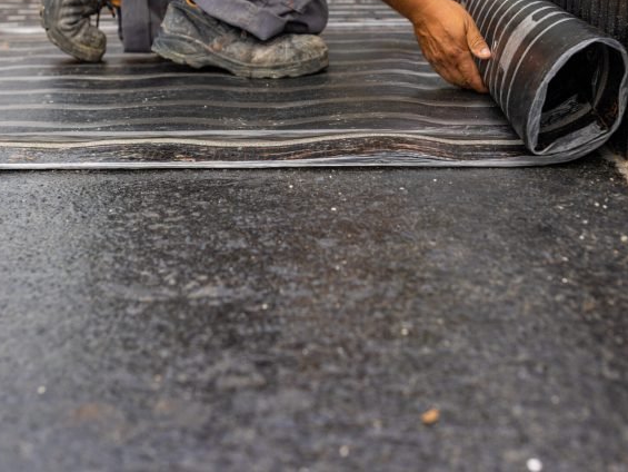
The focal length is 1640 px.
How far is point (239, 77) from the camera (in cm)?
287.4
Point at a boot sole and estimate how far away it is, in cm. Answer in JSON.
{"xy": [238, 69], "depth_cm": 287.4}
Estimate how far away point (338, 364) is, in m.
1.802
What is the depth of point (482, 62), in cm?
262.1
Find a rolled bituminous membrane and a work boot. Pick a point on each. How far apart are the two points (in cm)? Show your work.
Rolled bituminous membrane: pixel (545, 65), depth ≈ 232.2 cm
Work boot: pixel (233, 46), depth ≈ 289.1 cm
Gap in the image plane ≈ 46.7 cm
Depth gap = 289.1 - 232.2 = 56.9 cm
Total distance = sqrt(gap in the image plane^2 + depth gap^2) = sqrt(46.7^2 + 56.9^2) = 73.6 cm
